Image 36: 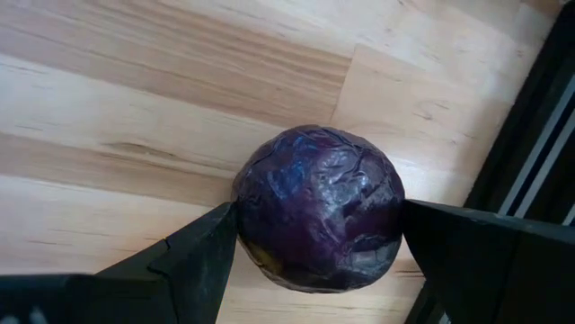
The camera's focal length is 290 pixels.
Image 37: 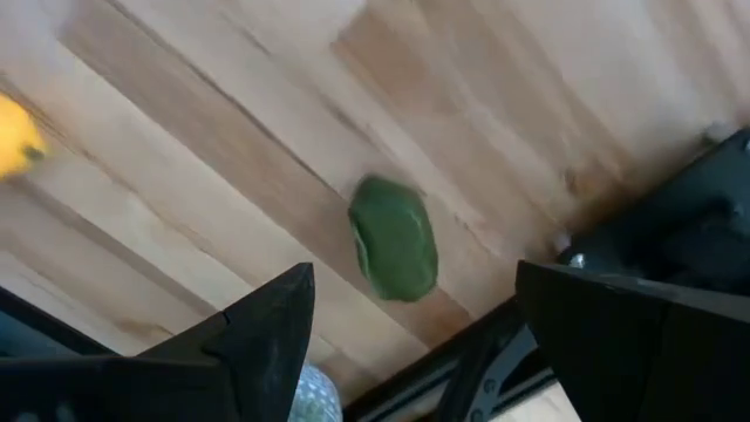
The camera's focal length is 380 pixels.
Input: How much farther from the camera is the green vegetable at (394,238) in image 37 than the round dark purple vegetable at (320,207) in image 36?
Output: 4.6 in.
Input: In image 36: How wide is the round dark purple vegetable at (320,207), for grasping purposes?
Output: Approximately 2.3 in.
